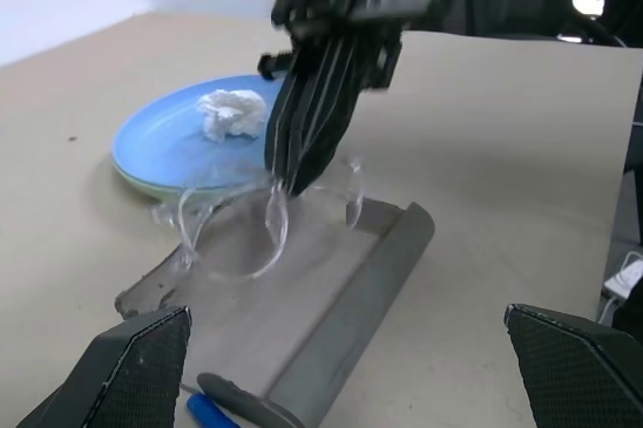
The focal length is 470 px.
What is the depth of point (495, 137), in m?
0.395
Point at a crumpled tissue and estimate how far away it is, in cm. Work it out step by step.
Pixel: (230, 113)
Edge pixels: (230, 90), (235, 136)
Apparent span = √((235 − 230)² + (136 − 90)²) = 46 px
True span ≈ 3.7 cm
Distance from the camera = focal length × true span ÷ apparent span = 470 × 3.7 ÷ 46 = 37.8 cm
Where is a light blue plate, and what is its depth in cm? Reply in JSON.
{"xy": [174, 134], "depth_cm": 42.7}
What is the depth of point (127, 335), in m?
0.079
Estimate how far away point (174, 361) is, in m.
0.093
